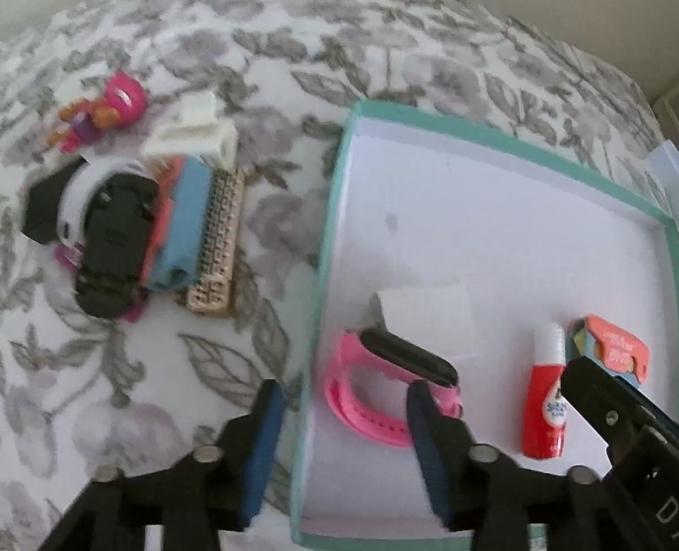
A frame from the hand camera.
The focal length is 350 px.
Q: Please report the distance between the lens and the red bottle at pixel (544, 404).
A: Roughly 149 mm.
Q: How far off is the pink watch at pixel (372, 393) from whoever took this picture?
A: 163 mm or so.
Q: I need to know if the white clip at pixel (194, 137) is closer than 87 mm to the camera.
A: No.
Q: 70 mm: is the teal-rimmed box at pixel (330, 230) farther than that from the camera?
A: Yes.
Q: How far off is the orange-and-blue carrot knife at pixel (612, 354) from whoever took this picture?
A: It's roughly 157 mm from the lens.
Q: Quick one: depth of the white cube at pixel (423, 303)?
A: Roughly 151 mm.
